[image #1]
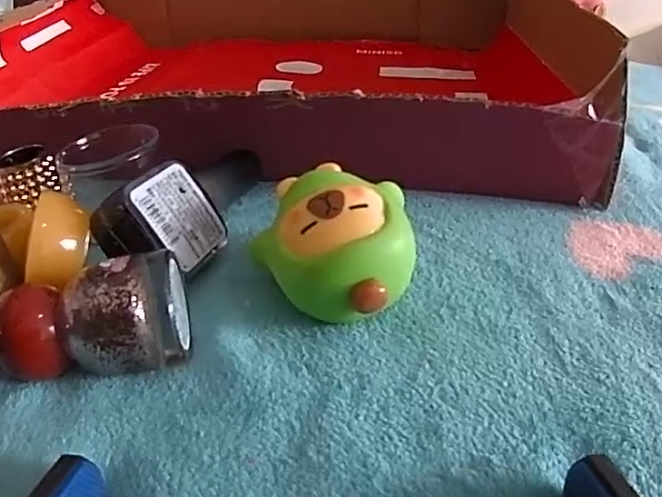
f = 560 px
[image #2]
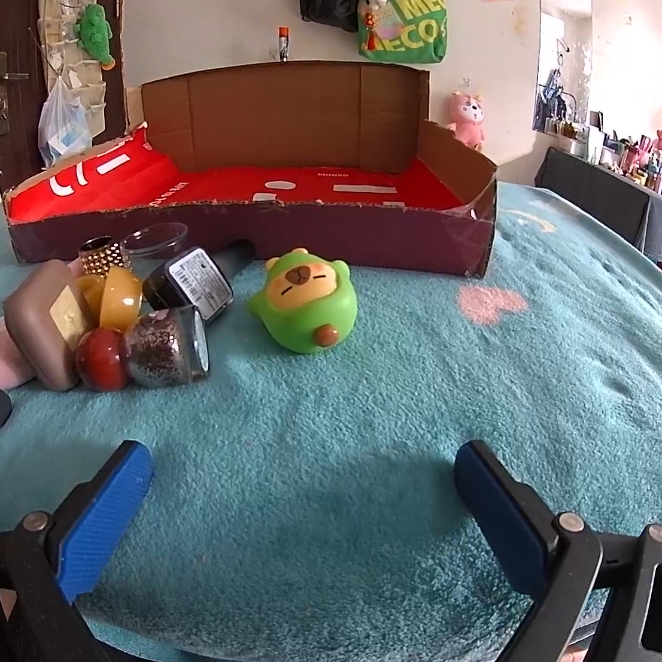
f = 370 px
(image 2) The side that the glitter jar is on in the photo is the left.
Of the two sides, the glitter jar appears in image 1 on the left.
